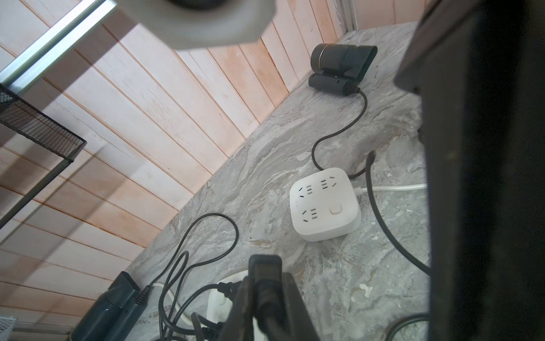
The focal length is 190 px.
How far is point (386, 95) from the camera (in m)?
0.364
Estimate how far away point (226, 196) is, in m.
0.453
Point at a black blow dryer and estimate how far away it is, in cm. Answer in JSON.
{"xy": [339, 63], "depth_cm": 42.3}
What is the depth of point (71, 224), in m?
0.435
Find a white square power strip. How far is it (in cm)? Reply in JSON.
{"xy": [324, 206], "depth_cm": 27.2}
